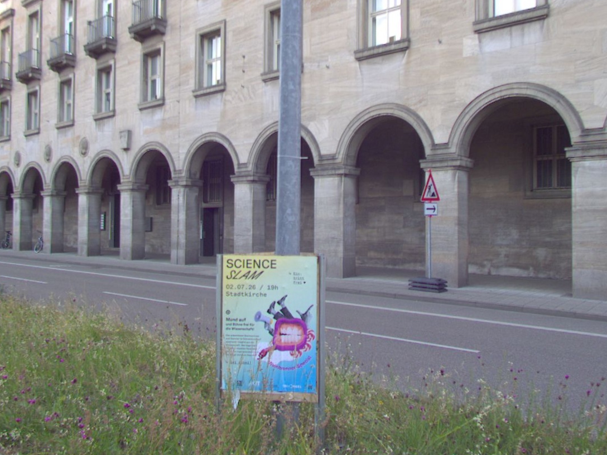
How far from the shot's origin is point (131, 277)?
18.2 metres

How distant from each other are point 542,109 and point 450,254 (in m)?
5.51

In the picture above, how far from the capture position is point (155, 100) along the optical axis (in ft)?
76.4

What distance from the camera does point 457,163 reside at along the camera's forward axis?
14619 mm

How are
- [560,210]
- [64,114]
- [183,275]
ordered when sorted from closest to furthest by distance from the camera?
[560,210] → [183,275] → [64,114]

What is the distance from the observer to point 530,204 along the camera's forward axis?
16923mm

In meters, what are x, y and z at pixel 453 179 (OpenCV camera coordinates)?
(3.91, -1.22, 14.77)

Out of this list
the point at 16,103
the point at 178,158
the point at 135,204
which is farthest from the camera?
the point at 16,103

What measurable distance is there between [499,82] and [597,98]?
2.23m

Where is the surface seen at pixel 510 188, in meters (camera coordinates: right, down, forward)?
(6.26, -1.18, 17.31)

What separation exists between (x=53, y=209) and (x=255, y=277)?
15912 mm

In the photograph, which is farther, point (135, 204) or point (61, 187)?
point (61, 187)

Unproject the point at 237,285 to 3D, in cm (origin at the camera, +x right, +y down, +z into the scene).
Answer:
(-198, 167, 1660)

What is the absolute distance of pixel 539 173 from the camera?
16965 millimetres

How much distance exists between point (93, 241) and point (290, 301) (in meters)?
16.9

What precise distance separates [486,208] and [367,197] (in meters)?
4.32

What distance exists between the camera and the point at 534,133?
17.1 metres

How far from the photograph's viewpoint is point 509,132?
17.3m

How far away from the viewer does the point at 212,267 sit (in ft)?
69.9

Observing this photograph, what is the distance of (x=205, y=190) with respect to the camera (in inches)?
1021

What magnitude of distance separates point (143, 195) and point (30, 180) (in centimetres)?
1066

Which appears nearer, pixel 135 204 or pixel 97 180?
pixel 135 204

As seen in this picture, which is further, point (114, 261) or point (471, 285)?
point (114, 261)
